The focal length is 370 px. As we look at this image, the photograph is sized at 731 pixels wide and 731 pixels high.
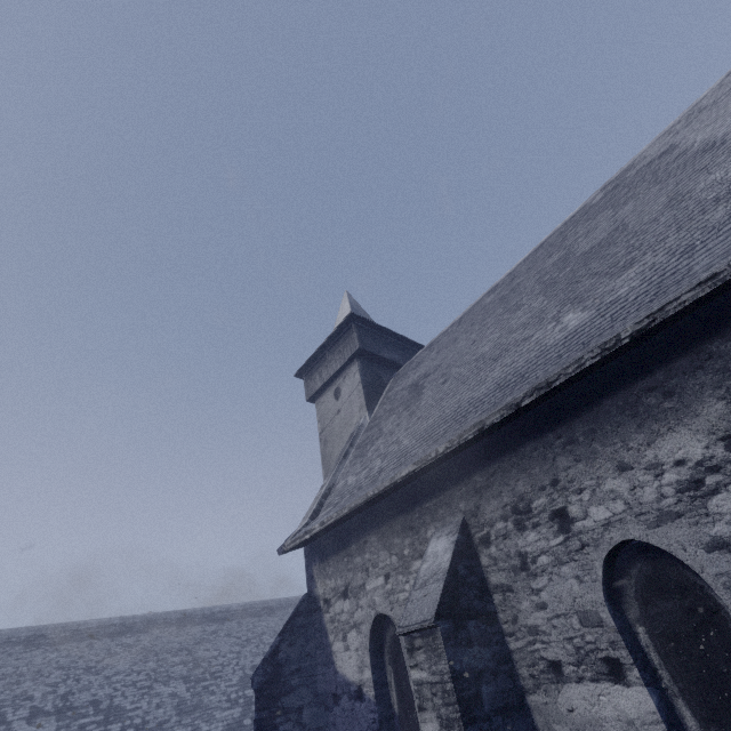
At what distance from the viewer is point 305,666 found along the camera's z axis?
725cm

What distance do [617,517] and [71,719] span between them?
21.7 meters

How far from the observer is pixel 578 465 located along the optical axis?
4629mm

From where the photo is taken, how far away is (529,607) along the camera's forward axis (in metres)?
4.64

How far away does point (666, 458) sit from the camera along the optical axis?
396cm

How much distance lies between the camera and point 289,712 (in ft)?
22.6

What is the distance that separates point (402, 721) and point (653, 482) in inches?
219

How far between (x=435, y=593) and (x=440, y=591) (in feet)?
0.26

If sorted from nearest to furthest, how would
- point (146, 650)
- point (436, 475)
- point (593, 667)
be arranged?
point (593, 667) → point (436, 475) → point (146, 650)

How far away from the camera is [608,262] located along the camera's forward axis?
629cm

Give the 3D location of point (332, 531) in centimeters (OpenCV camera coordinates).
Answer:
(-73, 373, 820)

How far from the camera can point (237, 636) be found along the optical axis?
2134 cm

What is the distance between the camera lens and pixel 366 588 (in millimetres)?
6941

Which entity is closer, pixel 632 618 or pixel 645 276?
pixel 632 618

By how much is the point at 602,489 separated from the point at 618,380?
1.33 m

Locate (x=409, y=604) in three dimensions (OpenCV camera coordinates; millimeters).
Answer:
(586, 3186, 4867)

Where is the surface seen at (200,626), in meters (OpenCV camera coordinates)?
(-9.69, 15.33, 21.47)

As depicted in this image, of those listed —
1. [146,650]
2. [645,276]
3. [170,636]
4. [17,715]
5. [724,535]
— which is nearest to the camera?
[724,535]

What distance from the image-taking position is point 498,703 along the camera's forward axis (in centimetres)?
414

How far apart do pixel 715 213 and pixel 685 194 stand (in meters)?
1.33

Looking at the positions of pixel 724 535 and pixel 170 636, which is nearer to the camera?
pixel 724 535

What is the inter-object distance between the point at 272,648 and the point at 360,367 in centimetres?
875

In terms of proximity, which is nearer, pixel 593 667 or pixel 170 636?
pixel 593 667
